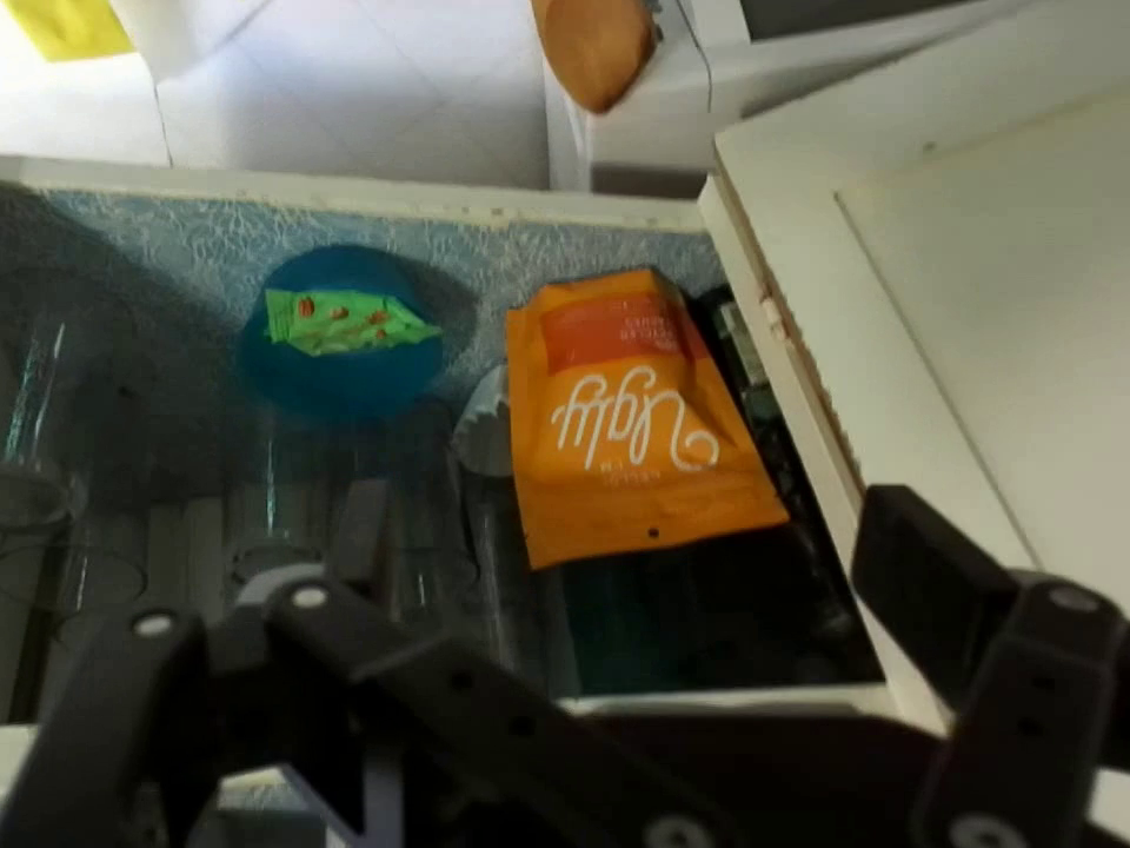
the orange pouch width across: 5.0 inches.
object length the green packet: 3.6 inches.
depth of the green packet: 18.6 inches.
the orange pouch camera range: 18.7 inches.
